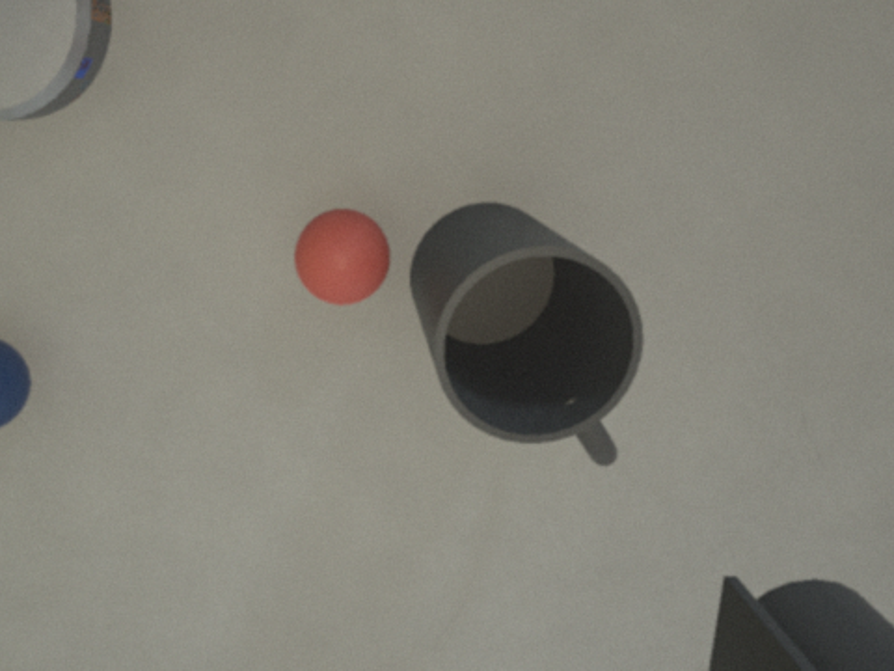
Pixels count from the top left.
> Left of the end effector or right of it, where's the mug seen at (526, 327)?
right
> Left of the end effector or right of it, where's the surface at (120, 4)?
left
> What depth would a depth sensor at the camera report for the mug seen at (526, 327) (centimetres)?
34.6
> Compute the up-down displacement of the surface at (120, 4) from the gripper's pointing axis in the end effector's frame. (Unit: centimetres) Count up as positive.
+9.2
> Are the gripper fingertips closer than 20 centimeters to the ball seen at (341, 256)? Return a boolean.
False
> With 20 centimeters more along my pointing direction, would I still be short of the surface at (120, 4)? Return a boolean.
True
